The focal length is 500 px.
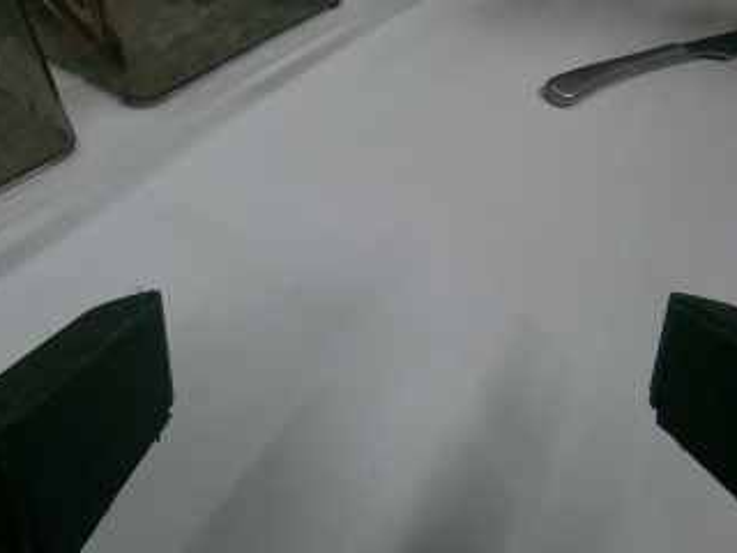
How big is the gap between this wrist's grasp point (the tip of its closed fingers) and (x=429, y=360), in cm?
3.7

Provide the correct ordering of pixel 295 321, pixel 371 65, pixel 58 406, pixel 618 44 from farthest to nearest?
pixel 618 44
pixel 371 65
pixel 295 321
pixel 58 406

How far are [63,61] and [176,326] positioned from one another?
0.146 m

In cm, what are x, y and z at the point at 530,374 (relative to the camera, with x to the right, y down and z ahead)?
(4.7, 2.8, 14.5)

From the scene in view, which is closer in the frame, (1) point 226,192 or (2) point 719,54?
(1) point 226,192

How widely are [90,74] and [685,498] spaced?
0.831 ft

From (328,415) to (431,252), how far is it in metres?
0.068

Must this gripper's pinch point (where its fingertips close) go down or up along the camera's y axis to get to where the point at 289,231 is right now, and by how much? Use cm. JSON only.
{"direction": "up", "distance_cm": 2.2}

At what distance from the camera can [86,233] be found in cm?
16.0

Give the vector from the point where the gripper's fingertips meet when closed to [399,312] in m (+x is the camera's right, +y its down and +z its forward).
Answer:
(0.000, 0.005, 0.042)

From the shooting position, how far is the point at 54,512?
6.1 cm

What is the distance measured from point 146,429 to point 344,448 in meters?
0.058

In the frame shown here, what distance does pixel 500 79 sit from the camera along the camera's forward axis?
9.80 inches

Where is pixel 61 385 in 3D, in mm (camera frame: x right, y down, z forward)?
(-38, 14, 61)

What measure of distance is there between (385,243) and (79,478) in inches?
4.77

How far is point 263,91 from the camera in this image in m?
0.220

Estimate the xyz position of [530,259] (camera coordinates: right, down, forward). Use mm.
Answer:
(57, -6, 174)

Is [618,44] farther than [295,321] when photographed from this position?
Yes

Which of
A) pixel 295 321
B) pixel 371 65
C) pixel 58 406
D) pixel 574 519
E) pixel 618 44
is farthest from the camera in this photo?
pixel 618 44

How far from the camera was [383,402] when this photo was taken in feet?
0.442

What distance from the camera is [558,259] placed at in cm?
17.6

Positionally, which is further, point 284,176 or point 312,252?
point 284,176

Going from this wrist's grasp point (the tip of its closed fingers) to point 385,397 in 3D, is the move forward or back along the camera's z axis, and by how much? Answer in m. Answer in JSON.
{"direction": "forward", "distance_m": 0.023}

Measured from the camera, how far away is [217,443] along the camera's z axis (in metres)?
0.123

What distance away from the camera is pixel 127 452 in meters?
0.076

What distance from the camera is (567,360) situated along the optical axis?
5.89 inches

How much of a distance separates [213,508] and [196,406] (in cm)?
2.6
